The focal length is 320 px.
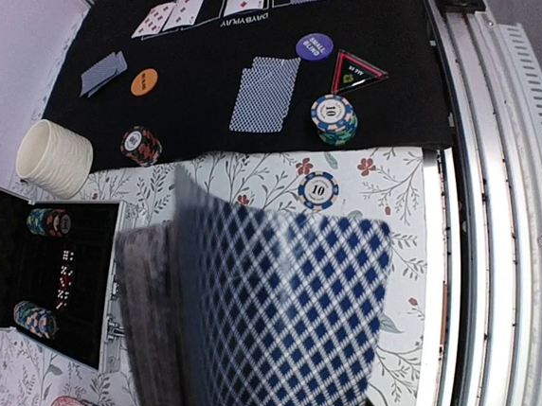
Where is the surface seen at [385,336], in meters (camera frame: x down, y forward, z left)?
(0.118, 0.258, -0.102)

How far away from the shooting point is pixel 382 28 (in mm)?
342

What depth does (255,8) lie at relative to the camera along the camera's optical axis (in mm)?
419

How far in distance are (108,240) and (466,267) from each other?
38.3 cm

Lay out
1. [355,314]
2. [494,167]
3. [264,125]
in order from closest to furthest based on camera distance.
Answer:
[355,314], [494,167], [264,125]

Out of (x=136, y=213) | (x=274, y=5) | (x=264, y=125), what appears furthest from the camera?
(x=274, y=5)

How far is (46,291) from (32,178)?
6.34 inches

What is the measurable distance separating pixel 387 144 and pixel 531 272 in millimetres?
191

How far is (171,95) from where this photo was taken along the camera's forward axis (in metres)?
0.411

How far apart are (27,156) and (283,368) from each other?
491 mm

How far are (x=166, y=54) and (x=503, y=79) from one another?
0.463m

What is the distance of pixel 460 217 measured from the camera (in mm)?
285

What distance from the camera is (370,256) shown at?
52mm

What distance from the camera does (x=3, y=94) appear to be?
1.542 ft

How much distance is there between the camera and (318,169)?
0.322 meters

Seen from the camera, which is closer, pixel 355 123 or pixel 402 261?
pixel 402 261

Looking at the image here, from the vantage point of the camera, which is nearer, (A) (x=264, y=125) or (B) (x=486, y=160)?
(B) (x=486, y=160)

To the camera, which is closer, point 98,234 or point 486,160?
point 486,160

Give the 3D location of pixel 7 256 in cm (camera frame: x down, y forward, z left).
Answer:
(7.8, 35.7, 38.4)

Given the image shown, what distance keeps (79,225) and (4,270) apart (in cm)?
15.1

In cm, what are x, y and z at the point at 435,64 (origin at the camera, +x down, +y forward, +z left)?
(-15.3, 30.4, -18.2)

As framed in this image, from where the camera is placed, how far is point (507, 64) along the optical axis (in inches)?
11.38

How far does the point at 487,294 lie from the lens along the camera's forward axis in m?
0.244
